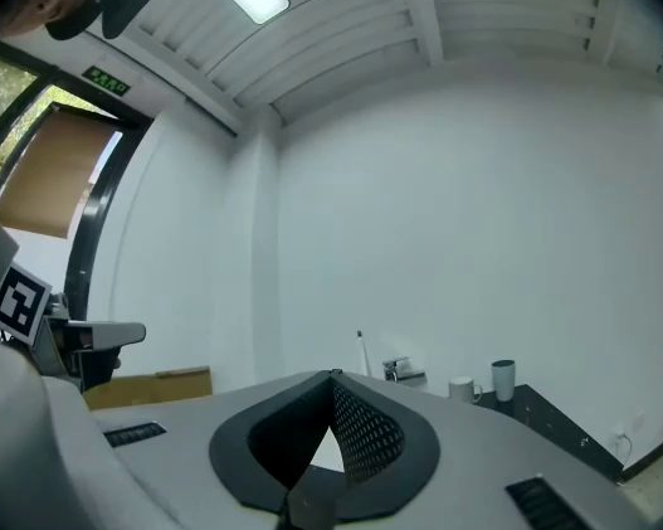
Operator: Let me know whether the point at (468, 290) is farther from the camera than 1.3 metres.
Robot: no
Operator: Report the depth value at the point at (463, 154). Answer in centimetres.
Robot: 76.4 centimetres
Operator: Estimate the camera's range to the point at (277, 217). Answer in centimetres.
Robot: 118.5 centimetres
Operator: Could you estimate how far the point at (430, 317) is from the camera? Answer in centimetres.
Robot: 68.7 centimetres
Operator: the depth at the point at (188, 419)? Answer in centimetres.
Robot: 4.7 centimetres
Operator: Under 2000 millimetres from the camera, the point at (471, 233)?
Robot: yes
